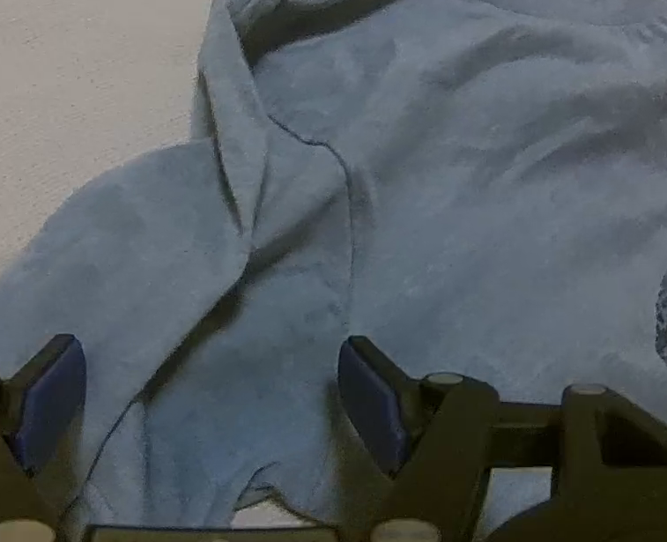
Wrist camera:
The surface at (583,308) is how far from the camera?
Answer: Roughly 0.205 m.
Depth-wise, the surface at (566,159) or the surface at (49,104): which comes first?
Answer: The surface at (49,104).
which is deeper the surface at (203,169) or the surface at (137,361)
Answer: The surface at (203,169).
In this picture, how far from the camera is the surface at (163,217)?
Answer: Roughly 0.168 m.
